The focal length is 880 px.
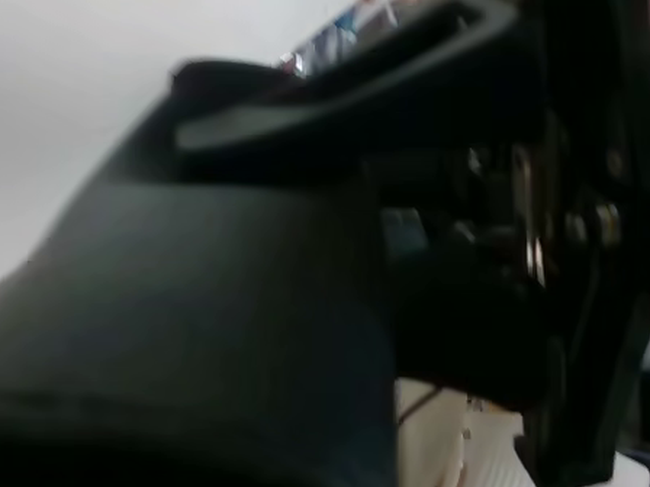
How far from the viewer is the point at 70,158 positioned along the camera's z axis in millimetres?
423

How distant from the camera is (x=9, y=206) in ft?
1.289

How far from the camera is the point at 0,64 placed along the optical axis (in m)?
0.384

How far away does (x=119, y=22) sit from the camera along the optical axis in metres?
0.449

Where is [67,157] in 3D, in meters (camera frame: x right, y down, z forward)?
(-0.123, -0.041, 0.421)

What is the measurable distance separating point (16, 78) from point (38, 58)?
17mm

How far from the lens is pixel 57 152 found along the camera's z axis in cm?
41.6

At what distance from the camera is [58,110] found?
1.362 ft

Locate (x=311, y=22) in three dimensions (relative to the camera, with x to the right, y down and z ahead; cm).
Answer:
(-1.0, -15.8, 62.8)

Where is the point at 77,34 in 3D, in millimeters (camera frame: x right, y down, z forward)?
(-119, -101, 423)

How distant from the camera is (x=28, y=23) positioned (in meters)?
0.396

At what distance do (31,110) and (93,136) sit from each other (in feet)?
0.135

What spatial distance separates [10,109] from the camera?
15.38 inches

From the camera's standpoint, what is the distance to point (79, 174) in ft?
1.407
